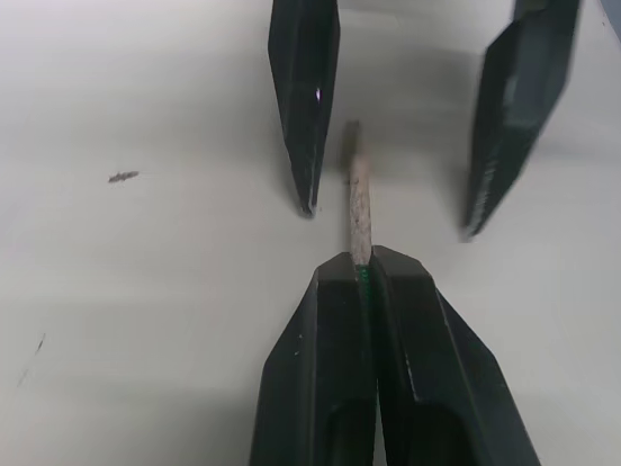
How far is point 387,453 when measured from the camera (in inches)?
2.68

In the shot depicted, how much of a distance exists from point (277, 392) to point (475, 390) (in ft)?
0.09

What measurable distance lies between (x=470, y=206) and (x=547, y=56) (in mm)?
37

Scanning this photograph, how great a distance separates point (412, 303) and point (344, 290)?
0.01m

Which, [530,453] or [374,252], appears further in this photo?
[374,252]

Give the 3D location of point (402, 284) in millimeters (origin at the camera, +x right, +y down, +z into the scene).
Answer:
(15, 9, 74)

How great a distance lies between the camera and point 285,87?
0.341 ft

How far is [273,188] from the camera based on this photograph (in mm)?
116

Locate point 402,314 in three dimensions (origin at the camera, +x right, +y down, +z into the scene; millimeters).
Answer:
(14, 12, 68)

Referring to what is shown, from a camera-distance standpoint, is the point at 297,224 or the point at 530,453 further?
the point at 297,224

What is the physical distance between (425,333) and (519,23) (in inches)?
2.95

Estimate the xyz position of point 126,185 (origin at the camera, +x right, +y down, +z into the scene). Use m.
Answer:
(-0.048, -0.013, 0.117)

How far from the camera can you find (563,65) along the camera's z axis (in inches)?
3.65

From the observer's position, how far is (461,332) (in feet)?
0.22

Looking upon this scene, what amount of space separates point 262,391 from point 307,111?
65mm

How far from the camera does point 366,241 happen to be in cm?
9.4

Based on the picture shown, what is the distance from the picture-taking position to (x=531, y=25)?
0.09 meters

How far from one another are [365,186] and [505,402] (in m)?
0.06

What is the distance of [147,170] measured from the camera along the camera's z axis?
0.390 feet

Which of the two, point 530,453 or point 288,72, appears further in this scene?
point 288,72

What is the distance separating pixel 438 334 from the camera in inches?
2.58
